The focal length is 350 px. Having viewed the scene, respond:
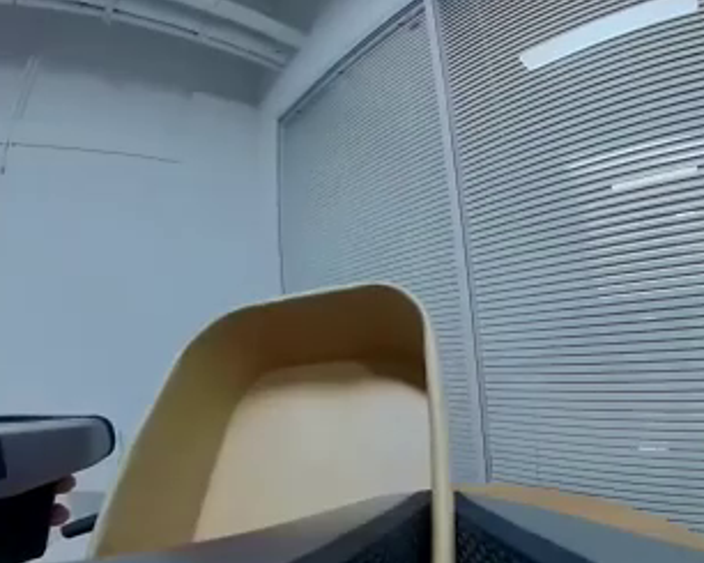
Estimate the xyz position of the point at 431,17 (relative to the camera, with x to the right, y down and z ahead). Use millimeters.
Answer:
(212, -885, 1005)

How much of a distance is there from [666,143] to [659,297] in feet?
1.05

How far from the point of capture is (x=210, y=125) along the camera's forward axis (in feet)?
5.86

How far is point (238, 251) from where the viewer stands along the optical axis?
5.714 ft

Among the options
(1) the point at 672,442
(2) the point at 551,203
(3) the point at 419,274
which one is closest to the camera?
(1) the point at 672,442

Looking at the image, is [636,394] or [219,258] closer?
[636,394]

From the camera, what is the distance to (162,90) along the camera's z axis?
5.474 feet

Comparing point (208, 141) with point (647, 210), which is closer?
point (647, 210)

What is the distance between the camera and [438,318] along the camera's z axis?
0.94 metres

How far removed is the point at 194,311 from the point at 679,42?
189.1 centimetres

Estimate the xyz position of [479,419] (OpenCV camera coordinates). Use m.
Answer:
(0.322, 0.363, 0.816)

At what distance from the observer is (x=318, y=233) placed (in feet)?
4.74

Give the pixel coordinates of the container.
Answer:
[297, 423]

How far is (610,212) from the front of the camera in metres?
0.58

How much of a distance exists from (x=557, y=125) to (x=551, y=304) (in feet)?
1.40

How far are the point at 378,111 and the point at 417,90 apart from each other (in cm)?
18.2

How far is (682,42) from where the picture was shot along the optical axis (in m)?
0.45

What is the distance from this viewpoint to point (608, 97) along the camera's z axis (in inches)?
23.04
